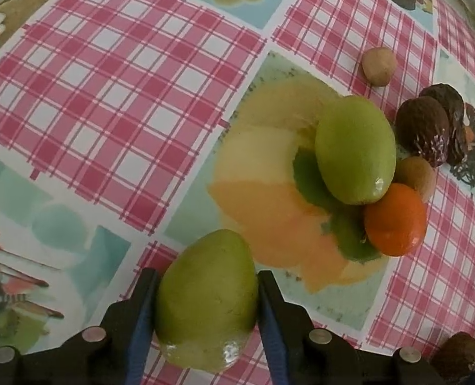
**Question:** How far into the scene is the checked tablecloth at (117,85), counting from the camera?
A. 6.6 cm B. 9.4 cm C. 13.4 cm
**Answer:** C.

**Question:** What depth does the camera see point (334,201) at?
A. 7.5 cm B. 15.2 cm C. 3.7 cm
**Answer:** B.

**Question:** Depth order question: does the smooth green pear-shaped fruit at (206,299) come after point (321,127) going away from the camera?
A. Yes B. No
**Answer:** B.

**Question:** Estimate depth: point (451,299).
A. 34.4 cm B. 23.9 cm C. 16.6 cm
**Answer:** C.

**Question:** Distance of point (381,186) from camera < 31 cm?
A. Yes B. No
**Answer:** A.

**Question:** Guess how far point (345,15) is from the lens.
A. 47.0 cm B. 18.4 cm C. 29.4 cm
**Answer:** B.

